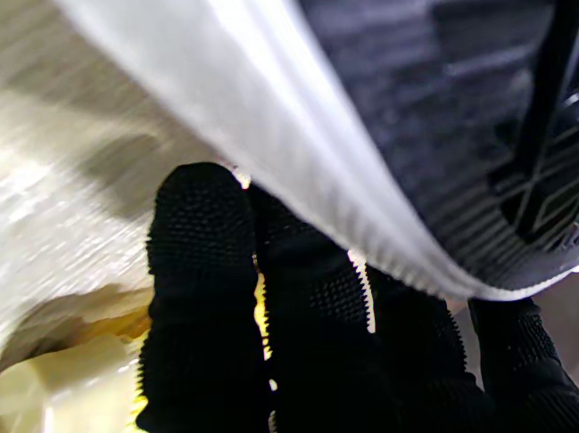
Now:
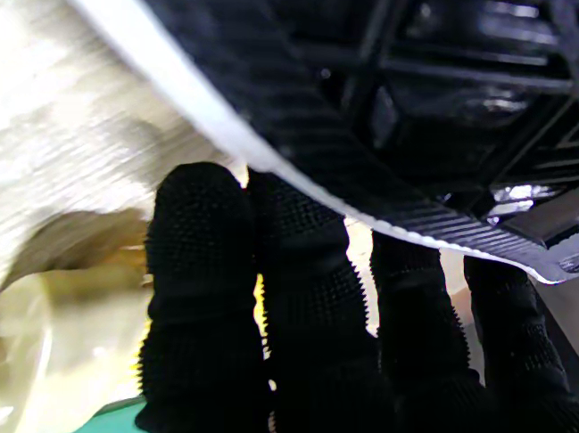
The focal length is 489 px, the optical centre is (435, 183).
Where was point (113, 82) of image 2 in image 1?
[86, 187]
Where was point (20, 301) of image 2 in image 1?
[14, 383]
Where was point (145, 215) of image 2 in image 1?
[123, 286]
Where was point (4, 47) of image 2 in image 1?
out of view
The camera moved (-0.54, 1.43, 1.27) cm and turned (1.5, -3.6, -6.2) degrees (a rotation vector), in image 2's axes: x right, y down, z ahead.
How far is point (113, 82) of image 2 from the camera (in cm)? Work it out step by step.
In image 1: (86, 187)
Lens distortion: small
With the camera's turn undone = (86, 187) rotated by (-1.5, 3.6, 6.2) degrees = (131, 165)
Parallax in y = 165 - 82 = 83 px
Pixels from centre = 165 - 183 = -18 px
Depth = (focal length * move down - pixels from centre * move ahead) / parallax = (489 * 1.43 - (-18) * 1.27) / 83 = (699.27 - (-22.86)) / 83 = 722.13 / 83 = 8.7 cm
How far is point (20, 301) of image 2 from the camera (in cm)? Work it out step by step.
In image 1: (14, 383)
Lens distortion: too large to triangulate
Estimated depth: about 10.7 cm
